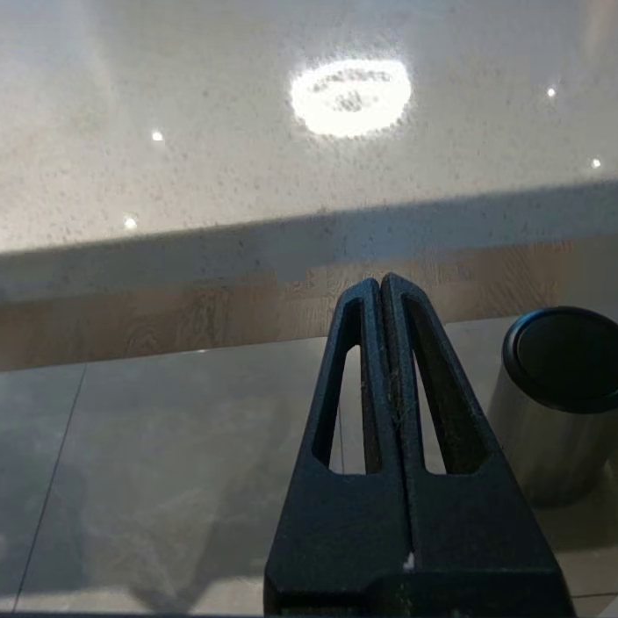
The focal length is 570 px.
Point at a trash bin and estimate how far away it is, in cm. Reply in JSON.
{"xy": [569, 376], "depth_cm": 81.8}
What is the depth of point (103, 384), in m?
1.259
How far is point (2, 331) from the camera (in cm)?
139.6
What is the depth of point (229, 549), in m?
0.987
